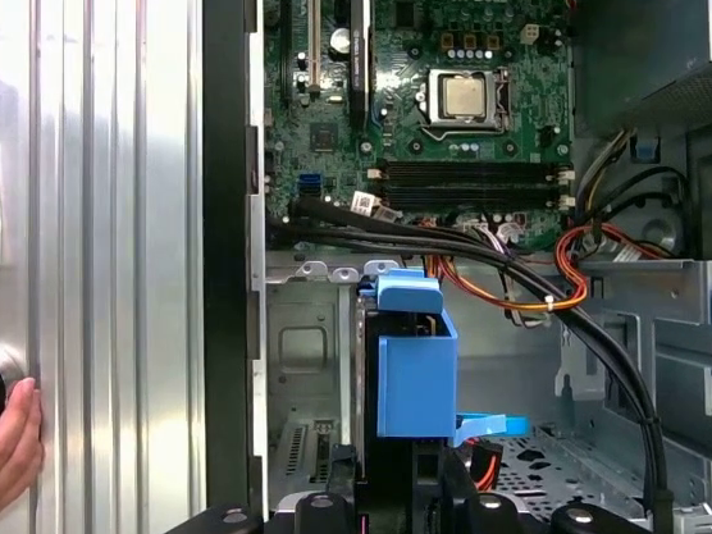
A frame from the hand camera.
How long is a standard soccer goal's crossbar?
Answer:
A standard soccer goal is 7.32 metres (8 yards) wide between the posts.
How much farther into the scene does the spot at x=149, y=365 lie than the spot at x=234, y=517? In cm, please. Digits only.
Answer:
29.1
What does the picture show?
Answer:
An open desktop computer case with a green motherboard, bundled cables and a blue plastic part, with a gripper at the bottom edge and a hand at the left.
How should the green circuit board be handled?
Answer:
By its edges, with static protection
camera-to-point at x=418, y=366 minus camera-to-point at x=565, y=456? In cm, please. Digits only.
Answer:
-22.8
